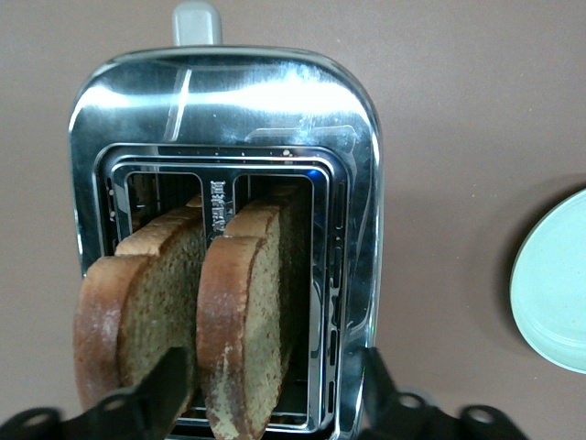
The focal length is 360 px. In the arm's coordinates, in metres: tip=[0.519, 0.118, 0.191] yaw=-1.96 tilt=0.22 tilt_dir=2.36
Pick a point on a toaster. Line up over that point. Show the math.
Toaster: pixel (216, 123)
Spot straight below the gripper: (273, 358)
Error right in the image ≈ -0.023 m
Error up in the image ≈ 0.105 m
Image right, in the arm's axes = (cos(yaw), sin(yaw)) = (cos(-1.96), sin(-1.96)) = (-0.379, -0.925)
Image up, in the arm's axes = (-sin(yaw), cos(yaw)) = (0.925, -0.379)
Move = error right · image right + error up · image up = -0.023 · (-0.379, -0.925) + 0.105 · (0.925, -0.379) = (0.106, -0.019) m
Goal = tip + move = (0.519, 0.118) + (0.106, -0.019) = (0.625, 0.099) m
Length of the move = √(0.106² + (-0.019)²) = 0.108 m
Lined up before moving (within 0.02 m)? 0.108 ≥ 0.02, so no
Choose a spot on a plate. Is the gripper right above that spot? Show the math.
Plate: pixel (548, 280)
Spot straight below the gripper: (273, 358)
Error right in the image ≈ 0.240 m
Error up in the image ≈ -0.048 m, after correcting for the viewing angle (in raw pixels, the point is above the landing spot)
Image right, in the arm's axes = (cos(yaw), sin(yaw)) = (cos(-1.96), sin(-1.96)) = (-0.379, -0.925)
Image up, in the arm's axes = (-sin(yaw), cos(yaw)) = (0.925, -0.379)
Move = error right · image right + error up · image up = 0.240 · (-0.379, -0.925) + (-0.048) · (0.925, -0.379) = (-0.135, -0.204) m
Goal = tip + move = (0.519, 0.118) + (-0.135, -0.204) = (0.384, -0.086) m
Length of the move = √((-0.135)² + (-0.204)²) = 0.245 m
Lined up (within 0.02 m)? 0.245 ≥ 0.02, so no
